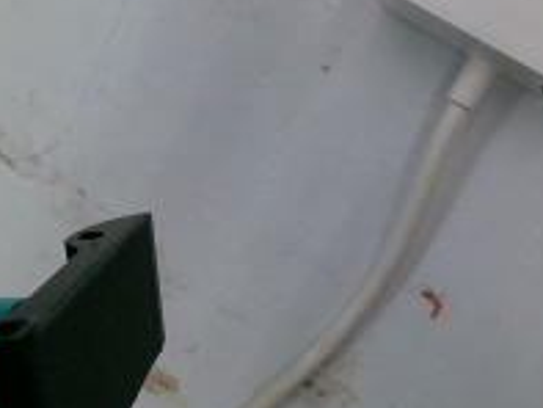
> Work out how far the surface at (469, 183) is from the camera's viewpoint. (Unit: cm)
20.8 centimetres
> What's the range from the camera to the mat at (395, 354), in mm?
219 millimetres
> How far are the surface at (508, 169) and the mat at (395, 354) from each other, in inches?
3.1 inches
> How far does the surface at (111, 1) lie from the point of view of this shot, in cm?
22.8 centimetres
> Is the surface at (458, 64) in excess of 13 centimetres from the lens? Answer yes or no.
yes
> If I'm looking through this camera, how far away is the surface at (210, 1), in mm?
221 millimetres
